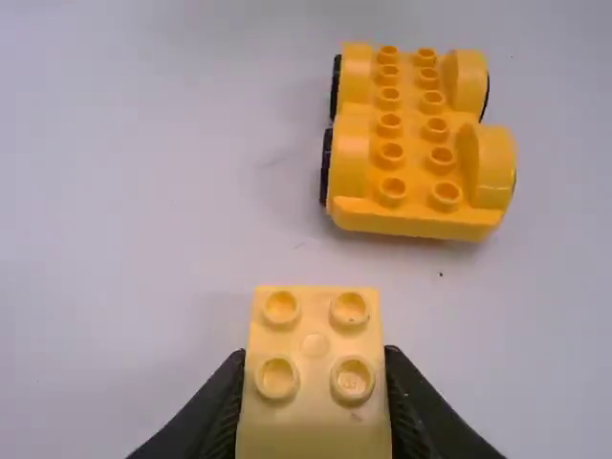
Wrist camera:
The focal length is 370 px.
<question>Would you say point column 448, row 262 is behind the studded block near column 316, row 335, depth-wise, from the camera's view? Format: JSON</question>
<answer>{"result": true}</answer>
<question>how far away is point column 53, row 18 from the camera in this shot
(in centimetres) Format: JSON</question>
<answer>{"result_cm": 21.8}</answer>
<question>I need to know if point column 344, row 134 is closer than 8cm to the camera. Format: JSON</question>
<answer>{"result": false}</answer>
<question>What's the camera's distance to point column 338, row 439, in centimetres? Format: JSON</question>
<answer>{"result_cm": 7.8}</answer>
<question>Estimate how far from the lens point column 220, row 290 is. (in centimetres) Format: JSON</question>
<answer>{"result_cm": 11.8}</answer>
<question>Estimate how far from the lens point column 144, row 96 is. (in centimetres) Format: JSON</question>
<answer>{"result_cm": 17.6}</answer>
